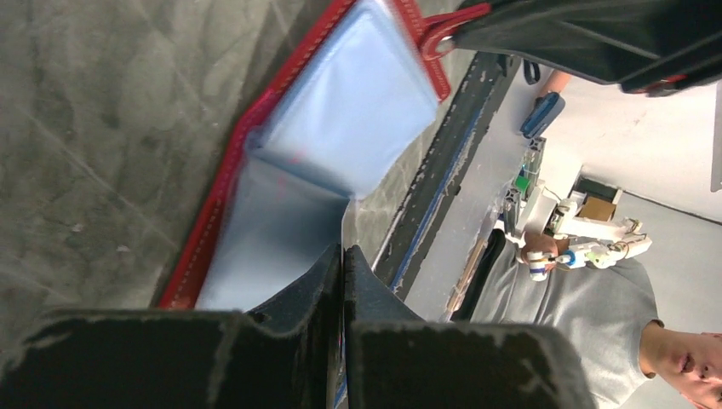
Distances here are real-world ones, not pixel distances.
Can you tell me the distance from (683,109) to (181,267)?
1676mm

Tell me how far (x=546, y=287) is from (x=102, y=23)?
3.748 ft

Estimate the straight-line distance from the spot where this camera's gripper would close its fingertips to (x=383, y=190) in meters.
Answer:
0.104

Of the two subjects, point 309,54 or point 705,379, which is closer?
point 309,54

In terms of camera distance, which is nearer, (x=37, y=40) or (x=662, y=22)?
(x=37, y=40)

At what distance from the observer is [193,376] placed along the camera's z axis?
31 millimetres

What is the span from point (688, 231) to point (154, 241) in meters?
2.796

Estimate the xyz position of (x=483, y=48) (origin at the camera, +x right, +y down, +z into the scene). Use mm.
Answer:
(53, -69, 159)

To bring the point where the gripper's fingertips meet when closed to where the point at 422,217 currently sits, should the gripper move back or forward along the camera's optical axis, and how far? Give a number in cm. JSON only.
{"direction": "forward", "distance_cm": 19.1}

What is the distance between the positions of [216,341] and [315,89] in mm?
109

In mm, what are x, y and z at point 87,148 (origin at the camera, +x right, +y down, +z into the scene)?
(-69, -15, 92)

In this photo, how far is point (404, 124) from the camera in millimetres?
185

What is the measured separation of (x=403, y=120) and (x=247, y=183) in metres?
0.086

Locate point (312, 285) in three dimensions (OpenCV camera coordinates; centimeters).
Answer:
(-1.3, 2.1, 9.9)

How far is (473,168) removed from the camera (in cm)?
42.3

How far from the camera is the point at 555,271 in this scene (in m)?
1.044

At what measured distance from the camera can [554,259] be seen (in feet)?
3.388

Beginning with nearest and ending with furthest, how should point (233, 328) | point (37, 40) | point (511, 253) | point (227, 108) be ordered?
point (233, 328) < point (37, 40) < point (227, 108) < point (511, 253)

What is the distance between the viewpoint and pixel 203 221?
0.128 metres

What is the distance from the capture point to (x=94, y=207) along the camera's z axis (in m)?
0.099

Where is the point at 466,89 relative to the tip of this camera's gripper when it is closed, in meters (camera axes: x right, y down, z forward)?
(0.094, -0.114, 0.154)

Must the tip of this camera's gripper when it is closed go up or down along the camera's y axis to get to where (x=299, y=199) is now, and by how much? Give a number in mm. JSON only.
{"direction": "up", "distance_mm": 20}

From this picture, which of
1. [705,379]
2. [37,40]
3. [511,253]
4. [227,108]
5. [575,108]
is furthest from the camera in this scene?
[575,108]

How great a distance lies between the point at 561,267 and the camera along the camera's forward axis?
1043 millimetres

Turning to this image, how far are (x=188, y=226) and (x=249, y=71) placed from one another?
2.24 inches

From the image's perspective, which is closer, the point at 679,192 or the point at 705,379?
the point at 705,379

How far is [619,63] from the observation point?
161 mm
